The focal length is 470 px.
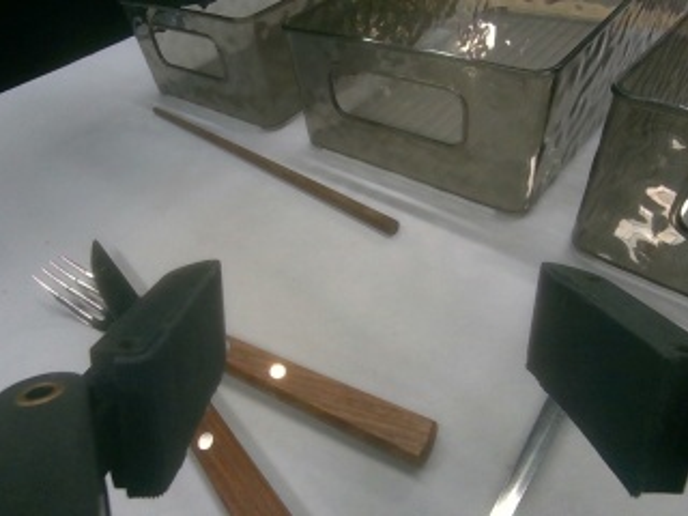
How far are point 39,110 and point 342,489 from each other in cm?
42.0

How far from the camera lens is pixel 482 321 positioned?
0.198 meters

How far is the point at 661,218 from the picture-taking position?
17.7 centimetres

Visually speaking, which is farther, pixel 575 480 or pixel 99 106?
pixel 99 106

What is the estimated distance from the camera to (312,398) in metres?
0.170

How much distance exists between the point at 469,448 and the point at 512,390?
28 mm

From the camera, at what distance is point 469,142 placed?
0.224 meters

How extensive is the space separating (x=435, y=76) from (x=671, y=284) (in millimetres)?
132

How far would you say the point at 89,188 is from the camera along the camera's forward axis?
1.013ft

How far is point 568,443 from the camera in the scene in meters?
0.159

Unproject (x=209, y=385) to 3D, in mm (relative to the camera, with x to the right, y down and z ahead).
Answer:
(-26, 24, 89)

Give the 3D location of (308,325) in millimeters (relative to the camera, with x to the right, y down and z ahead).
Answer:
(-16, 30, 207)

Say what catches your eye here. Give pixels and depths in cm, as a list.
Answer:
- wood-handled knife (235,469): 15.5 cm

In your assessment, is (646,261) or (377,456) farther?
(646,261)

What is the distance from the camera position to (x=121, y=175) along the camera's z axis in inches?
12.40

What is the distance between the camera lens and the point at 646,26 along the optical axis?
263 mm

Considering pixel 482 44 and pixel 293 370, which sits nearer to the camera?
pixel 293 370

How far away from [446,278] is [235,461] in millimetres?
119
